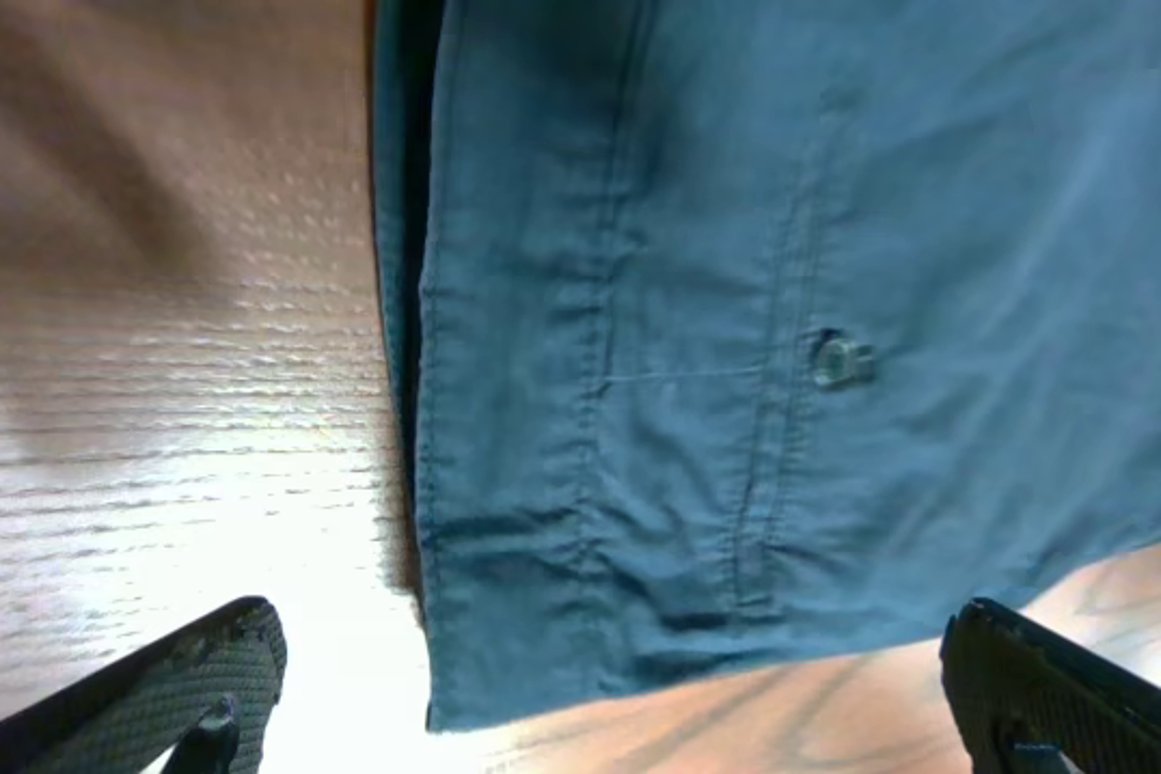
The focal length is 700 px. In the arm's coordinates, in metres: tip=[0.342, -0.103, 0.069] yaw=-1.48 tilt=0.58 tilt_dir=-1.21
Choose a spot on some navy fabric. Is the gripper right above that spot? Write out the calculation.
Navy fabric: pixel (765, 186)
Going straight down, the gripper lands at: (446, 464)
Gap right in the image ≈ 0.085 m
Gap up in the image ≈ 0.056 m
Image right, in the arm's axes = (cos(yaw), sin(yaw)) = (cos(-1.48), sin(-1.48)) = (0.091, -0.996)
Image up, in the arm's axes = (-sin(yaw), cos(yaw)) = (0.996, 0.091)
Move = gap right × image right + gap up × image up = 0.085 × (0.091, -0.996) + 0.056 × (0.996, 0.091) = (0.064, -0.080) m
New position = tip + move = (0.342, -0.103) + (0.064, -0.080) = (0.406, -0.183) m
Distance to move = √(0.064² + (-0.080)²) = 0.102 m
Lined up (within 0.02 m)? 0.102 ≥ 0.02, so no
